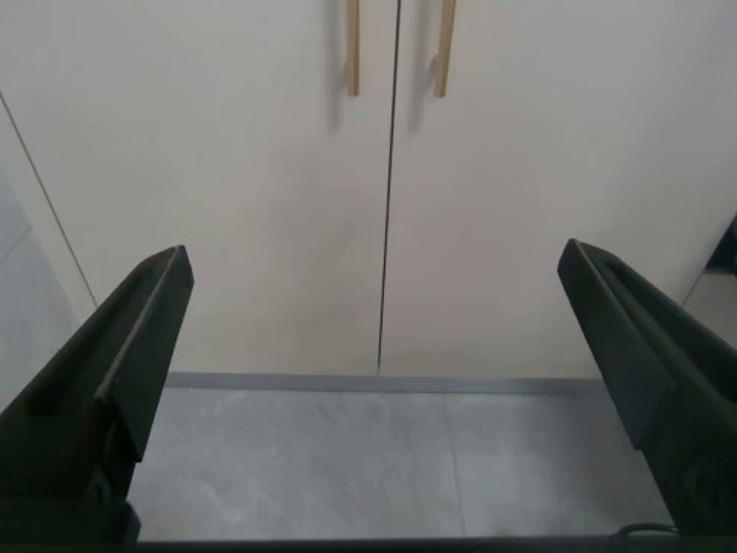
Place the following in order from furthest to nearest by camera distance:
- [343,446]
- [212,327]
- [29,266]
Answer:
[343,446] → [212,327] → [29,266]

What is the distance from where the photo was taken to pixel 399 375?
82.3 centimetres

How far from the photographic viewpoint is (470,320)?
74.1 centimetres

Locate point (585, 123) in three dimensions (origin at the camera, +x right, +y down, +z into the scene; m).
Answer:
(0.228, -0.161, 0.540)

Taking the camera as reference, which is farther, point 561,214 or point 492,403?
point 492,403

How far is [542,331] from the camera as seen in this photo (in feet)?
2.499

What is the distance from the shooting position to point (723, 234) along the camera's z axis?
2.129 feet

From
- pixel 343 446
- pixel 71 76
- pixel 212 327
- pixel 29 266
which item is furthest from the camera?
pixel 343 446

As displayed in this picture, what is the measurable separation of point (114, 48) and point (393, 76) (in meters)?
0.271

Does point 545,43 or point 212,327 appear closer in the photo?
point 545,43

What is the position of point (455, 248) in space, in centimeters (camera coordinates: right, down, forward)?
(10.9, -3.6, 64.7)

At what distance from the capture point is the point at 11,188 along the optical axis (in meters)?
0.553

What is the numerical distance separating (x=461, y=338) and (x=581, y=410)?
32.7 cm

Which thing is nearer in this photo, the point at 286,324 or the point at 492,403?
the point at 286,324

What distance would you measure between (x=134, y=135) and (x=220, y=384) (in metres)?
0.522

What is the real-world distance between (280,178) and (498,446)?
59.3cm

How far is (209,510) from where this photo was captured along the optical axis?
75.5 cm

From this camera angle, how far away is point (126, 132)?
52.2 centimetres

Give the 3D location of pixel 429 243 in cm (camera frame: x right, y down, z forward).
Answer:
(7.5, -4.2, 64.0)

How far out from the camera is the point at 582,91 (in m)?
0.516

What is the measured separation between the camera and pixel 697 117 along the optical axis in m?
0.542

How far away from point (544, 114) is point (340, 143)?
0.216m

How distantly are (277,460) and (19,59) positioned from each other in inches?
25.86
